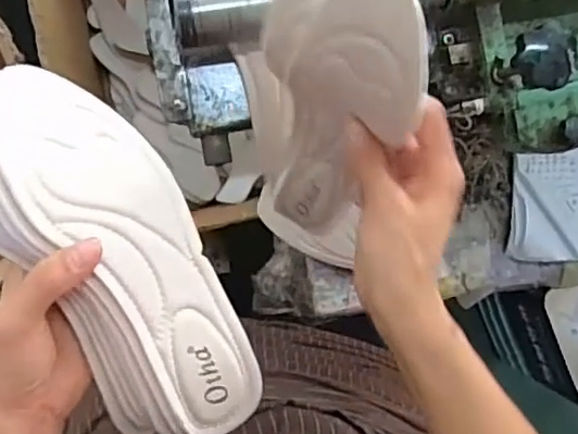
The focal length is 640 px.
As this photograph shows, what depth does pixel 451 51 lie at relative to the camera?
450 mm

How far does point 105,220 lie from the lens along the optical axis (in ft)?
1.04

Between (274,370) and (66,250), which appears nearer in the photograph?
(66,250)

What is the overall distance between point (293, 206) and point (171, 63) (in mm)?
130

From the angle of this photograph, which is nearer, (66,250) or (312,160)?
(66,250)

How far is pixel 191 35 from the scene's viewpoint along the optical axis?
39.7 cm

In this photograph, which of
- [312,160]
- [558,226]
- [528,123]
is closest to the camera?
[312,160]

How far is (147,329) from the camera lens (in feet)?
1.07

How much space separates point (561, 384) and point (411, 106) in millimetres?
997

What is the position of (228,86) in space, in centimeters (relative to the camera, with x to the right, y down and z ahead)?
(-4.2, -9.2, 44.6)

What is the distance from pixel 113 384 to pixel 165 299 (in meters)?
0.06

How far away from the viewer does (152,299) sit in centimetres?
32.8

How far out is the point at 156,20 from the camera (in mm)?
435

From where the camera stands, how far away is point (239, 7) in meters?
0.40

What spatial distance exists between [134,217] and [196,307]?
5.7 centimetres

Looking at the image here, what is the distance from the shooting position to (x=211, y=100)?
44.3cm

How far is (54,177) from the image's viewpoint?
30.5 cm

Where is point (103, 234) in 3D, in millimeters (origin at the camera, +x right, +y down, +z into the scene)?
(-91, 8, 317)

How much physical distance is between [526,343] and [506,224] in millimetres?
626

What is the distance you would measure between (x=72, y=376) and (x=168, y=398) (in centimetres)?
5.6

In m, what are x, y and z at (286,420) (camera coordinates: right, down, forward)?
(-0.002, 0.132, 0.421)

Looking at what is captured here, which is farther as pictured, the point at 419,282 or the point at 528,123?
the point at 528,123

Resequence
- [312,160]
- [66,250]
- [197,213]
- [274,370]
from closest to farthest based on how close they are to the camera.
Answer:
[66,250] → [312,160] → [274,370] → [197,213]
